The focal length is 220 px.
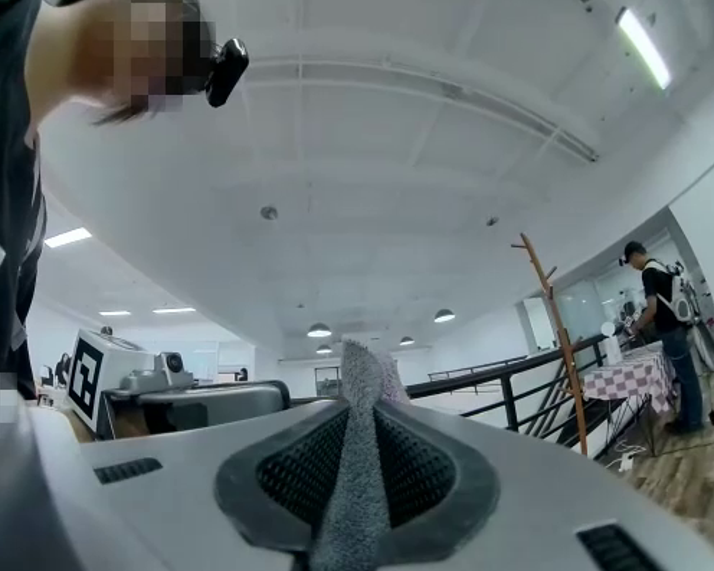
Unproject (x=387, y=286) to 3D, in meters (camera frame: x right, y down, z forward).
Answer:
(0.841, 0.034, 5.886)

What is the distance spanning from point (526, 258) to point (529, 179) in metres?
1.61

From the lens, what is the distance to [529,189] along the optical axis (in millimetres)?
3035

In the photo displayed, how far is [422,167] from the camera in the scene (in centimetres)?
278.4

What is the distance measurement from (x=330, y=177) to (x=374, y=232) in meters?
1.42

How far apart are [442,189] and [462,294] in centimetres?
363.2

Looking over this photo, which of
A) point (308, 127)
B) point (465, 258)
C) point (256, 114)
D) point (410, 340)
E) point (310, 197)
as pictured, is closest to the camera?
point (256, 114)

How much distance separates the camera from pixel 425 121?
2.17m

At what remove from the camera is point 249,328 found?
454.6 centimetres

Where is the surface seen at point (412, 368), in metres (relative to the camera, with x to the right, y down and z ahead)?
(2.104, 3.169, 7.778)

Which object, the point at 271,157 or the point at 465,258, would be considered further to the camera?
the point at 465,258

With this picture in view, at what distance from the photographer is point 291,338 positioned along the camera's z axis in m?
7.21

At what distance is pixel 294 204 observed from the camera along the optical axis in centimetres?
323.6

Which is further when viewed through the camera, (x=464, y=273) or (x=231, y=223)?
(x=464, y=273)

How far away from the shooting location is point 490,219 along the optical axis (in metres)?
2.81

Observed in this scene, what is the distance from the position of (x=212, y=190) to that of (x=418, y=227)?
3.46 metres

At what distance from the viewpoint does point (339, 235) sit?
400.5cm

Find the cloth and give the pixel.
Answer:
(347, 499)
